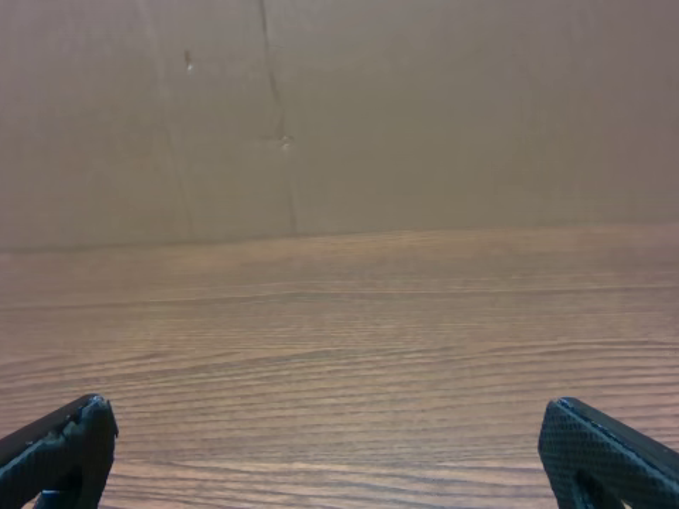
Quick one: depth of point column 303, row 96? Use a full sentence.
Point column 303, row 96 appears at a camera distance of 560 mm.
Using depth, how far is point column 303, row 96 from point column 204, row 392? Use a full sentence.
The distance from point column 303, row 96 to point column 204, row 392 is 365 mm.
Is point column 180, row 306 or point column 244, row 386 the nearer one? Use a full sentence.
Comparing point column 180, row 306 with point column 244, row 386, the nearer to the camera is point column 244, row 386.
